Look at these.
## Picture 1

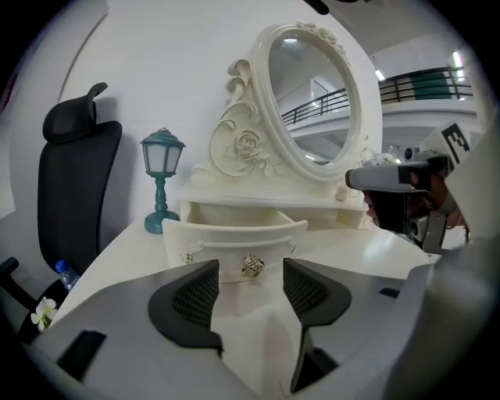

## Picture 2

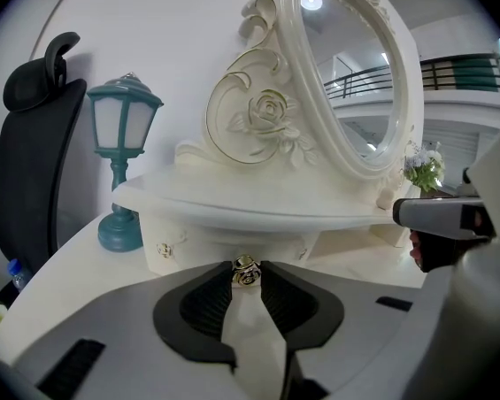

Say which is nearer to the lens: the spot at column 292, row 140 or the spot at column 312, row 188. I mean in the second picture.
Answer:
The spot at column 292, row 140
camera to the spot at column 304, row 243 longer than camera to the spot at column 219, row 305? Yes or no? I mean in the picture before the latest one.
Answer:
Yes
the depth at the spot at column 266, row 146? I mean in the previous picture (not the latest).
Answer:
11.2 inches
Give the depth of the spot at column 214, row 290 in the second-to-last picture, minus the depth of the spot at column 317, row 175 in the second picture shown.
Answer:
-6.5 inches
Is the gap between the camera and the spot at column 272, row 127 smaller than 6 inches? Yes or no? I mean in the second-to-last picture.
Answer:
No
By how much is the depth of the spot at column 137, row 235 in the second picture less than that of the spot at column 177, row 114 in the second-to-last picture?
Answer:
4.0 inches
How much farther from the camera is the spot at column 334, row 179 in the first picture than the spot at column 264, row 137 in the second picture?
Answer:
7.7 inches
